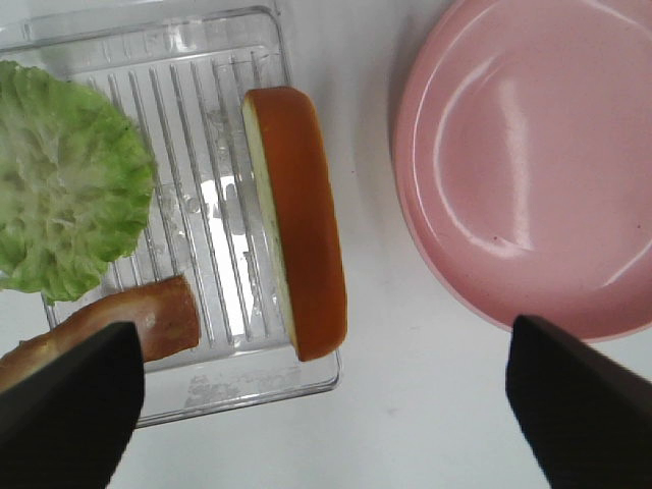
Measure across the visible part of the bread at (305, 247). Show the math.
Real span ≈ 9.2 cm
Edges: (274, 88), (327, 353)
Span in the image = sqrt((327 - 274)^2 + (353 - 88)^2) = 270 px
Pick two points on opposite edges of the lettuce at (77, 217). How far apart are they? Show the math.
Real span ≈ 11.2 cm
Edges: (77, 84), (77, 299)
Span in the image = 299 - 84 = 215 px
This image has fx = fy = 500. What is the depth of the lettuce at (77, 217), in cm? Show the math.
Depth = focal length * real span / span in the image = 500 * 11.2 / 215 = 26.0 cm
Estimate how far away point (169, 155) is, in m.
0.280
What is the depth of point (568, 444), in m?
0.097
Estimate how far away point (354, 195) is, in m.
0.292
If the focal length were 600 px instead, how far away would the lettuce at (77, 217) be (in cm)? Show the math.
Depth = focal length * real span / span in the image = 600 * 11.2 / 215 = 31.3 cm
